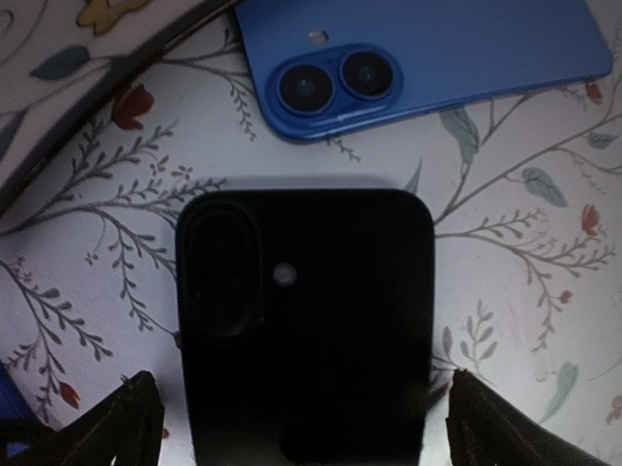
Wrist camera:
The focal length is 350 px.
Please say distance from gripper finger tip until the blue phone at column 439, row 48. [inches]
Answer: 4.4
